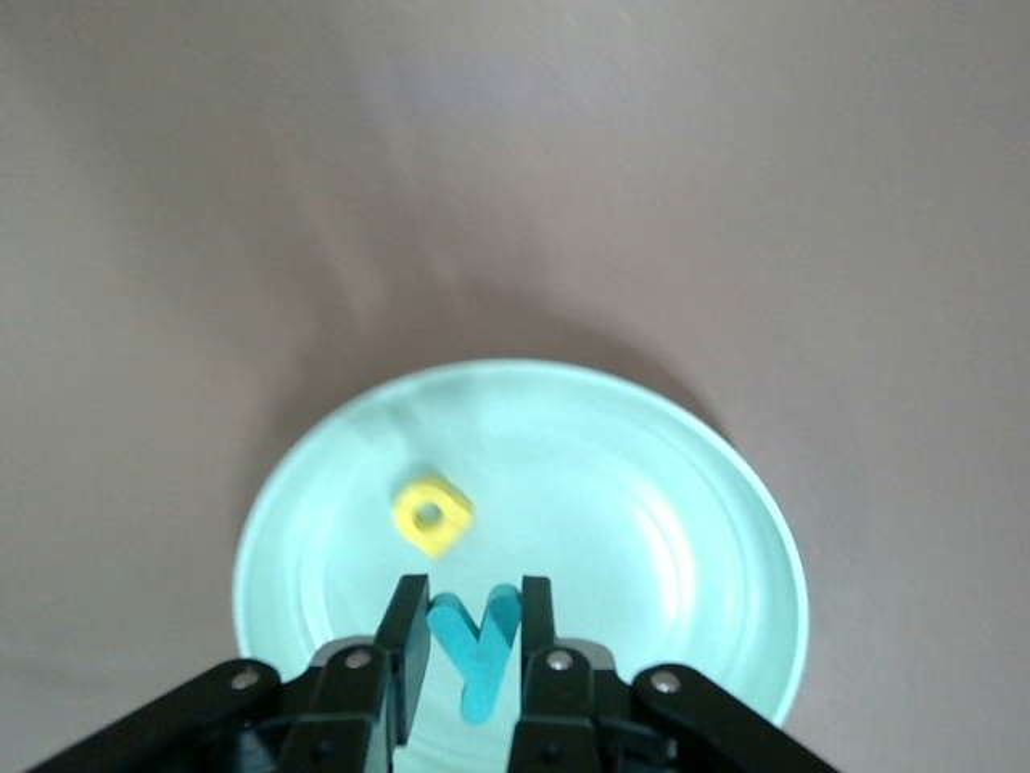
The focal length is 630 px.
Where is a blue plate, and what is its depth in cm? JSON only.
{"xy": [602, 490], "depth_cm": 22.3}
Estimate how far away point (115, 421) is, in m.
0.229
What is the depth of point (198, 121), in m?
0.199
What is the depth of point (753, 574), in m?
0.219
